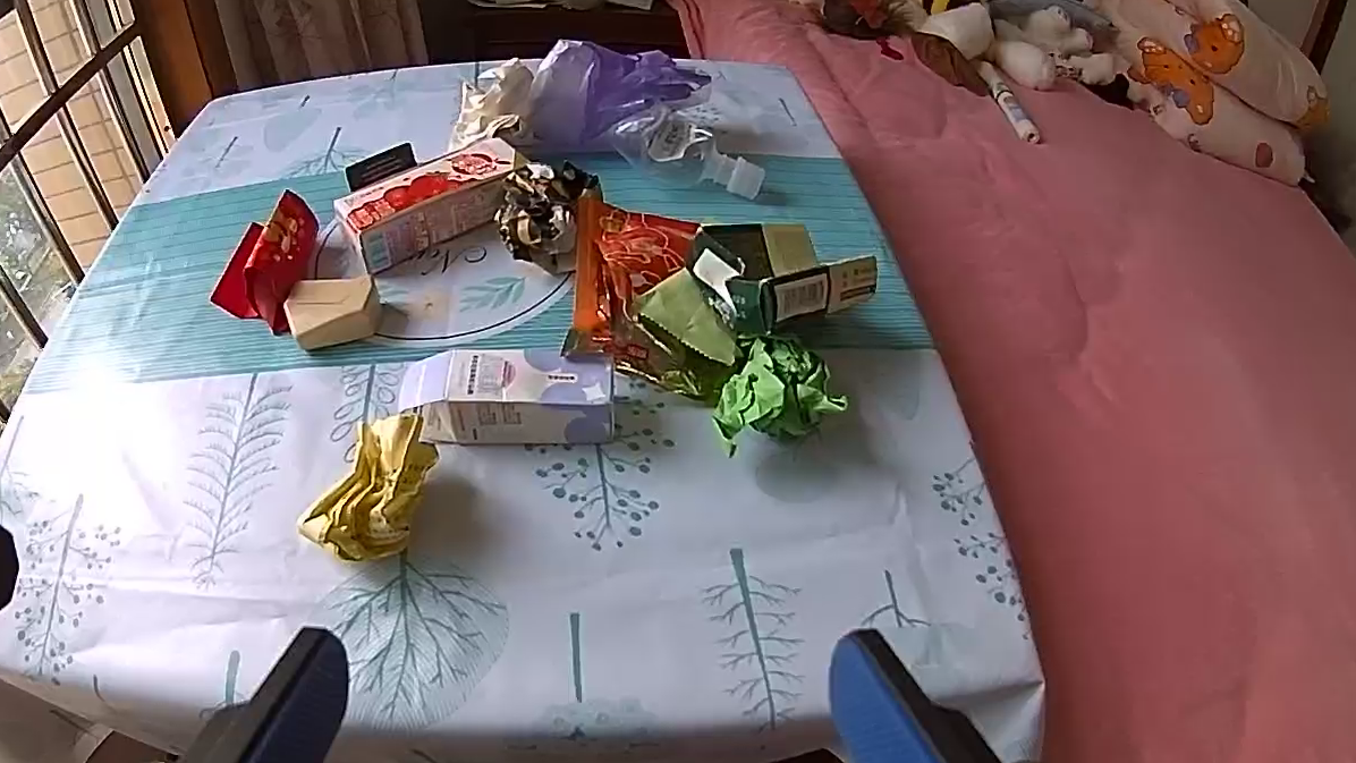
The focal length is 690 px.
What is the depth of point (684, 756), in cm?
29.5
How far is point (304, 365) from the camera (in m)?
0.403
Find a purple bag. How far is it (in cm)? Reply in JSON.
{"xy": [604, 92], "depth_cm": 47.4}
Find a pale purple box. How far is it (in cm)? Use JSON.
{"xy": [514, 398], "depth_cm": 34.2}
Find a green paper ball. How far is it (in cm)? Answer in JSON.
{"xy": [774, 387], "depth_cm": 32.8}
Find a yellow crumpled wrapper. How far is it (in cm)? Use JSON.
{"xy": [372, 500], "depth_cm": 30.8}
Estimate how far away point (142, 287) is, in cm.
45.7
